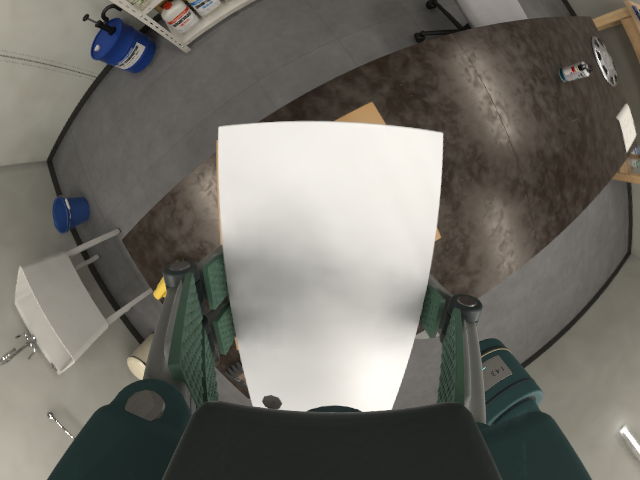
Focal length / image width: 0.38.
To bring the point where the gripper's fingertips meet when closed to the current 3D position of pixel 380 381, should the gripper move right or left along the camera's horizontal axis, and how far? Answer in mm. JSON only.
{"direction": "right", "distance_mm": 40}

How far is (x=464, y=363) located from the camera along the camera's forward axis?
72mm

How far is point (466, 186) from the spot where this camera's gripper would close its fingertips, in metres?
0.574

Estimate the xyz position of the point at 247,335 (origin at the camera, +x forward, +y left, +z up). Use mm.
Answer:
(145, 47, -62)

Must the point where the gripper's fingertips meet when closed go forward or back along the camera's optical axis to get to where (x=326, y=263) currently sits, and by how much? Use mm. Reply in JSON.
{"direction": "back", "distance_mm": 44}

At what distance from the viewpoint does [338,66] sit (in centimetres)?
107.8

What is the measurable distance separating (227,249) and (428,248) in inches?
4.37

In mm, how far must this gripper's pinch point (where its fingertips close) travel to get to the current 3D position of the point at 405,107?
534

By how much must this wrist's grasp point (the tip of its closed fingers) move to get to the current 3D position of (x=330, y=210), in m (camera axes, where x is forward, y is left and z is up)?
(-0.052, -0.001, 0.044)

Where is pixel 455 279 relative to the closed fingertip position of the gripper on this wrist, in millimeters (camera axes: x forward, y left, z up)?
(460, -391, -86)

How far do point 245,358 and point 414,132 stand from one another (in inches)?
6.86

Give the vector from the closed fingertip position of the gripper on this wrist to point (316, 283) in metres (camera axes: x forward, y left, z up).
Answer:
(-0.040, 0.007, 0.006)

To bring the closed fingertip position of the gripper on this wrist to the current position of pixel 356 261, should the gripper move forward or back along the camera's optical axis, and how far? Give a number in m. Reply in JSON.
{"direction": "back", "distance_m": 0.044}

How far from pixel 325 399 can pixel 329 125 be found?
18.6 centimetres

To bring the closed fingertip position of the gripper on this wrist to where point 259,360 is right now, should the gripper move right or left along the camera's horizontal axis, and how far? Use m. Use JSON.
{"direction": "left", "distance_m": 0.046}

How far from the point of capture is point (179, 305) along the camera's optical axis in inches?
3.12

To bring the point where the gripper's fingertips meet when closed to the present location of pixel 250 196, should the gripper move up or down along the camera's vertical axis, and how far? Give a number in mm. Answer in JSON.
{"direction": "up", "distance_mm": 52}

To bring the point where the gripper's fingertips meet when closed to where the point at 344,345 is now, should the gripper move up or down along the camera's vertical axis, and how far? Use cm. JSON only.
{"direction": "down", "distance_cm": 3.7}

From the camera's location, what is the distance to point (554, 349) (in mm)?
1448

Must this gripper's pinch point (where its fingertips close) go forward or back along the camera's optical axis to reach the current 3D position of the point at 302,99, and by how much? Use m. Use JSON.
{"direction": "forward", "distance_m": 0.346}
